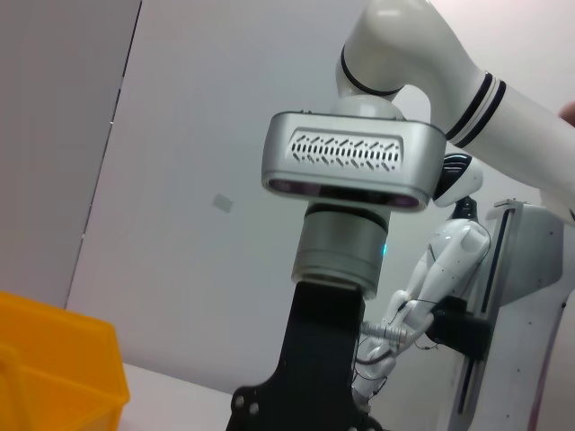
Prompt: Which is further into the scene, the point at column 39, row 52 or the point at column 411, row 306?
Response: The point at column 411, row 306

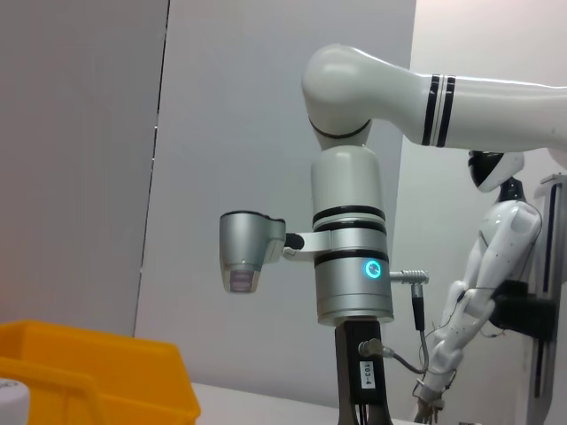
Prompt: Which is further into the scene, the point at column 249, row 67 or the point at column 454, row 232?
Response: The point at column 454, row 232

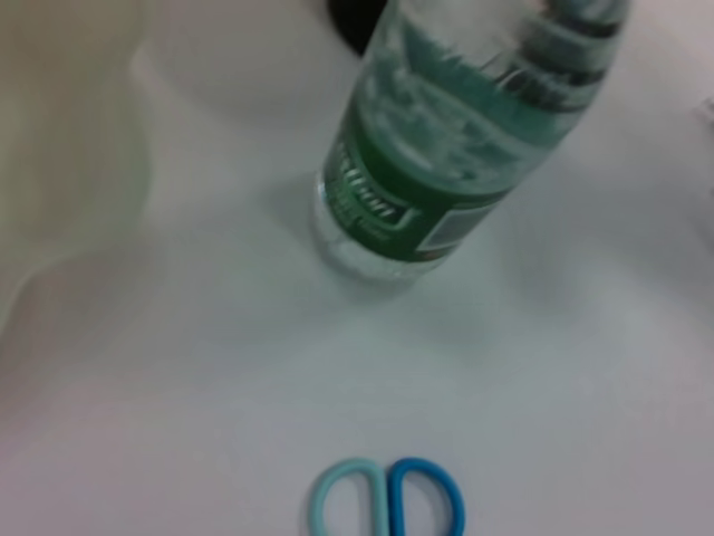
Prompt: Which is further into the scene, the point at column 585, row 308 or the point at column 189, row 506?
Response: The point at column 585, row 308

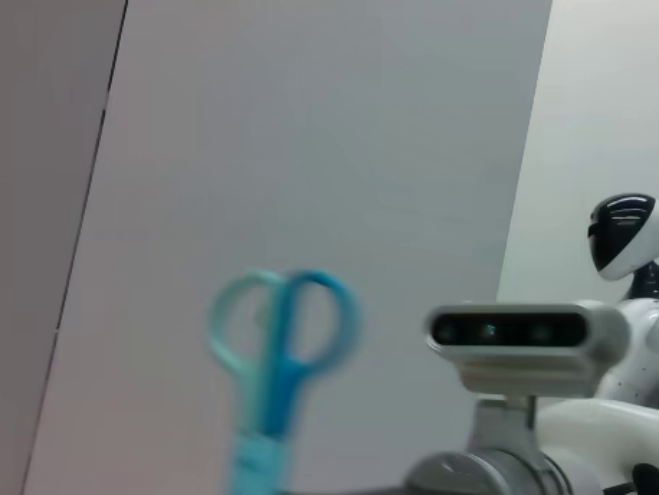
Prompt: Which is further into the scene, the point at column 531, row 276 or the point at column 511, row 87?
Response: The point at column 531, row 276

